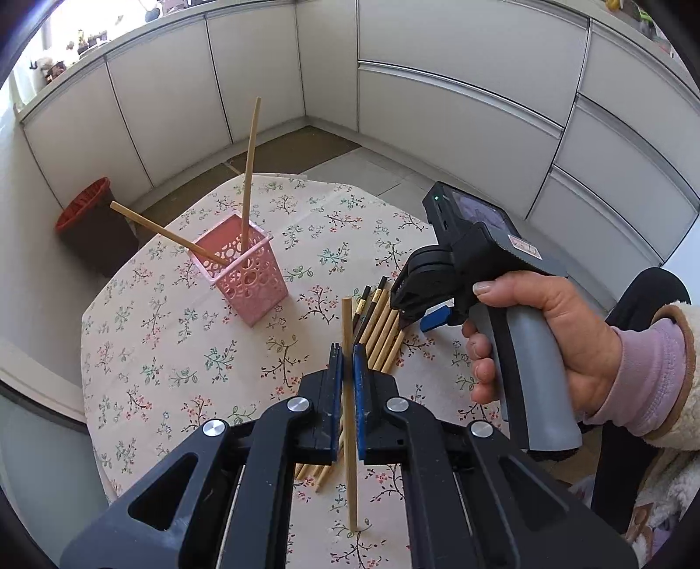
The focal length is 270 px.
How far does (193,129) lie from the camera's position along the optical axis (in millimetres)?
826

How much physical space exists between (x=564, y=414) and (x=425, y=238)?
0.325m

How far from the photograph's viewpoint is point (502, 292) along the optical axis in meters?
0.133

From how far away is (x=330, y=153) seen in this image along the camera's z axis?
1051 mm

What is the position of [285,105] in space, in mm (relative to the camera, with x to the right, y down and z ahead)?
(-303, -855, 1047)

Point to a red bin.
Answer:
(85, 210)

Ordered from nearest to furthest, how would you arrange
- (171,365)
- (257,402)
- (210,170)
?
(257,402) → (171,365) → (210,170)

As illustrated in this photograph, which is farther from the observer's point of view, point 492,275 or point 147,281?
point 147,281

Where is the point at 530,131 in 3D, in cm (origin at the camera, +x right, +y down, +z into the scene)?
(46.3, -39.5, 49.2)

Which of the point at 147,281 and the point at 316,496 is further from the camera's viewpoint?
the point at 147,281

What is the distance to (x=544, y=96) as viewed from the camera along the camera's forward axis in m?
0.394

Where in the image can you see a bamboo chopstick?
(349, 420)

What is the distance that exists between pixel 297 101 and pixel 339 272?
115.6cm

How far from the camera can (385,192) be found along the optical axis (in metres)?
0.879

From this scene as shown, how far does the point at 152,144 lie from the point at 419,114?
0.998m

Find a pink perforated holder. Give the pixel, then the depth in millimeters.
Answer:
(241, 274), 251 millimeters

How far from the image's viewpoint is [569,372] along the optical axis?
0.112m

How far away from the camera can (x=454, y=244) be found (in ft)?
0.534

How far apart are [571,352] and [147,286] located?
0.507m

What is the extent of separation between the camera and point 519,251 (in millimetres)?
132
